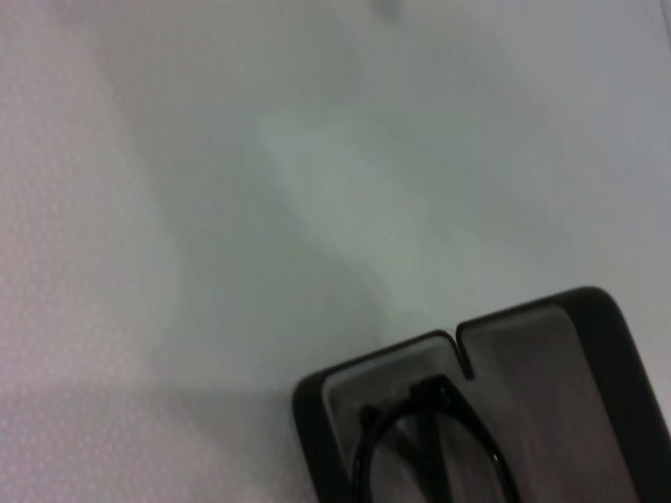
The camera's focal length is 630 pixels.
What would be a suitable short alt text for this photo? Blurry close-up of a dark case-like object with a black loop against a pale surface.
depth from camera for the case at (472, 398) The camera is 21 cm from the case at (472, 398).
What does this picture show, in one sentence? A dark, case-like object with a curved black piece on it sits at the lower right, against a pale, shadowed surface that looks speckled and pinkish on the left.
